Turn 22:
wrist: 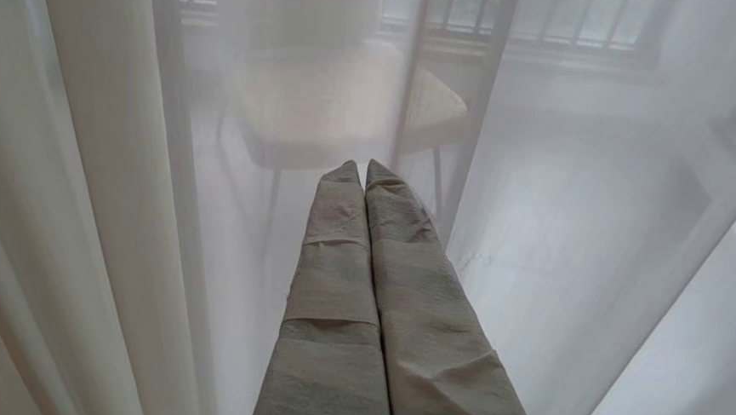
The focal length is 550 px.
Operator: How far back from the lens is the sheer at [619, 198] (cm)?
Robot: approx. 49.0 centimetres
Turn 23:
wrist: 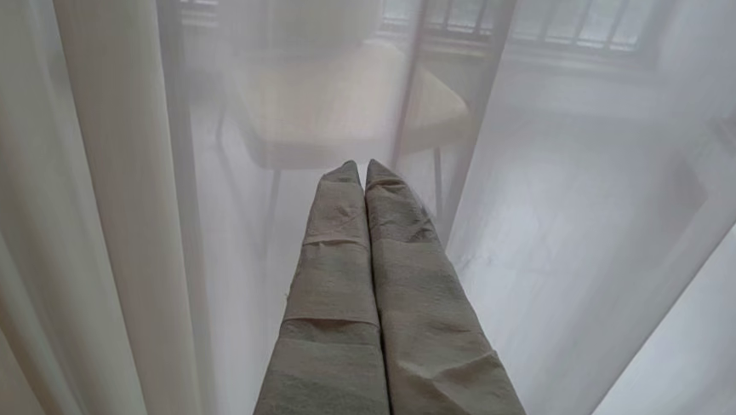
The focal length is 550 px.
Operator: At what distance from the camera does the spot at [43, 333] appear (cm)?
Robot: approx. 51.3 centimetres
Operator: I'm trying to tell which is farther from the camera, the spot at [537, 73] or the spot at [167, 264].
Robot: the spot at [167, 264]
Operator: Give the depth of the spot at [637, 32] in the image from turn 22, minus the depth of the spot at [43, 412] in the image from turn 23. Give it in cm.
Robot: -19.6 centimetres
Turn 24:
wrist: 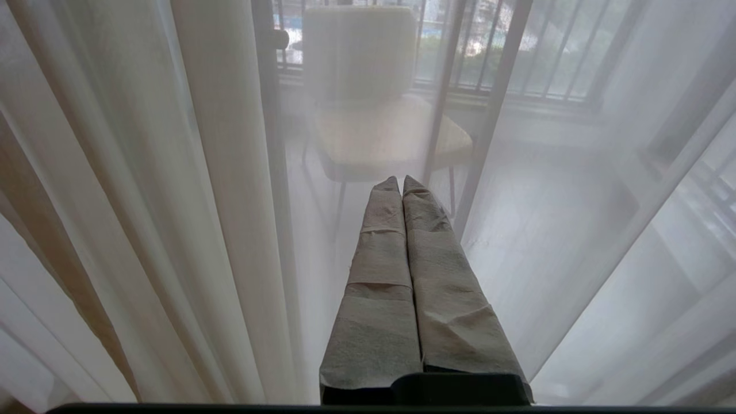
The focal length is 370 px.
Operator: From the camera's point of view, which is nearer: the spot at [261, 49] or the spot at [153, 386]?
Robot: the spot at [261, 49]
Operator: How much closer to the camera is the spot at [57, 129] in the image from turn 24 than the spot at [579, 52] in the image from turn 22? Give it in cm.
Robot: 7.2 centimetres
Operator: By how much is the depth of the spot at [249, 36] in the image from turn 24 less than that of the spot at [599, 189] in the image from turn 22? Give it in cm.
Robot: 17.6 centimetres
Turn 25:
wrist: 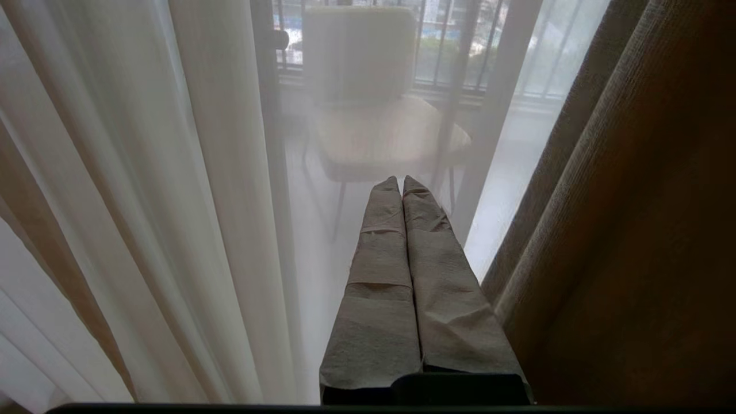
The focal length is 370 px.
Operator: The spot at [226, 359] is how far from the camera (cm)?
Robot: approx. 67.4 centimetres
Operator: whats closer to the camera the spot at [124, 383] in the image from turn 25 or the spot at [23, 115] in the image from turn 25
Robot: the spot at [23, 115] in the image from turn 25
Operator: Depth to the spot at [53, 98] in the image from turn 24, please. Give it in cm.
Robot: approx. 31.0 centimetres
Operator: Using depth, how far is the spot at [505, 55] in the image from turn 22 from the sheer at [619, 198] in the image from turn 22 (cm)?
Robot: approx. 18.1 centimetres
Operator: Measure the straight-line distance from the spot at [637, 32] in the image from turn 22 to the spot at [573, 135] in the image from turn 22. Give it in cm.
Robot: approx. 8.5 centimetres
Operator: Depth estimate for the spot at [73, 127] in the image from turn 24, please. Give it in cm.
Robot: approx. 33.2 centimetres
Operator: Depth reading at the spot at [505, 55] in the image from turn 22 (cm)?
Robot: approx. 39.2 centimetres
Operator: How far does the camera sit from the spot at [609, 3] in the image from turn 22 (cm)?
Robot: approx. 37.7 centimetres
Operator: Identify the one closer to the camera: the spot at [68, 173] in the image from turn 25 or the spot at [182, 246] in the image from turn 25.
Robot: the spot at [68, 173] in the image from turn 25
